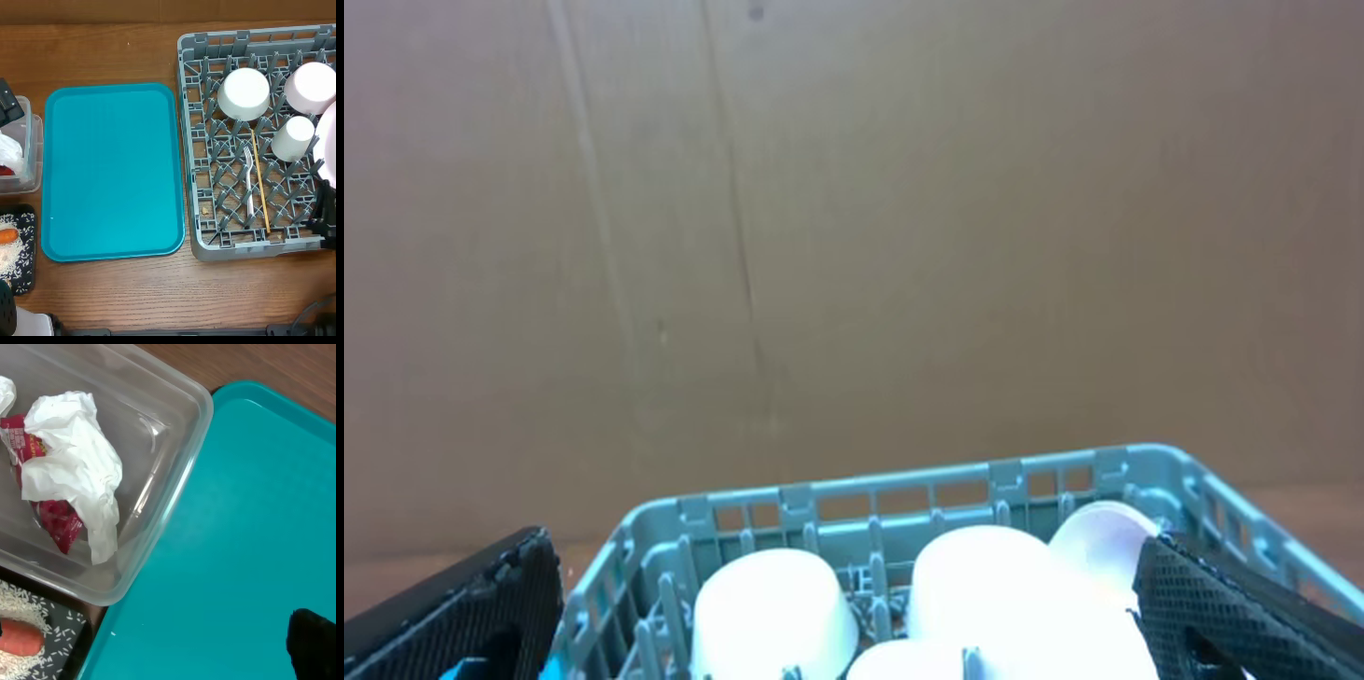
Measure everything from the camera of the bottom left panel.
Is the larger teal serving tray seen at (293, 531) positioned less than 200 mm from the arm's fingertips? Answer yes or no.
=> No
